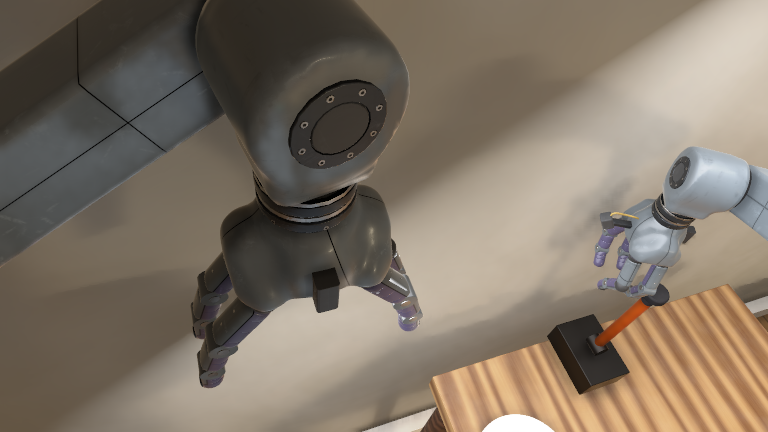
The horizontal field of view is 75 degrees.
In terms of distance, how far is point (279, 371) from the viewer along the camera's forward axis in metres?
1.018

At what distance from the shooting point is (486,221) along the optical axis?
80.0 cm

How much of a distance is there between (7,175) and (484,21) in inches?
15.78

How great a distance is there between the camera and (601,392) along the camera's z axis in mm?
1076

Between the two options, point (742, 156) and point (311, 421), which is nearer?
point (742, 156)

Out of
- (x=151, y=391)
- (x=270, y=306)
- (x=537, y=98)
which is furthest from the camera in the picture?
(x=151, y=391)

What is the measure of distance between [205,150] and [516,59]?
33.6cm

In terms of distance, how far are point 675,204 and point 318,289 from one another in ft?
2.052

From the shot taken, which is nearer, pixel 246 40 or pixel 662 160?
pixel 246 40

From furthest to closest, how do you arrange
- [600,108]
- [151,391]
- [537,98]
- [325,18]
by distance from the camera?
[151,391]
[600,108]
[537,98]
[325,18]

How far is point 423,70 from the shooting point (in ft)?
1.643

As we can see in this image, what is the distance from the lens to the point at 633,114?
0.693 m

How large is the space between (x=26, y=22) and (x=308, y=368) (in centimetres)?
85.3

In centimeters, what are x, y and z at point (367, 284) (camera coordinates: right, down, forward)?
(-1.1, 4.6, 33.5)

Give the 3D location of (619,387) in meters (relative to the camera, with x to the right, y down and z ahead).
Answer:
(0.514, 0.374, 1.087)

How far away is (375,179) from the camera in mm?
616

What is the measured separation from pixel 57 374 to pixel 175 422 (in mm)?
378

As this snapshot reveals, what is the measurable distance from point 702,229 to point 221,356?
1212 mm

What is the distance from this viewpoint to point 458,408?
1021 mm

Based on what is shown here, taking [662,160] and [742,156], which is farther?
[742,156]

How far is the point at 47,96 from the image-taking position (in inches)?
9.06

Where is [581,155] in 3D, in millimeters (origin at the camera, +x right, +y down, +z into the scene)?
(291, -89, 734)

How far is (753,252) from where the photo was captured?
1536mm
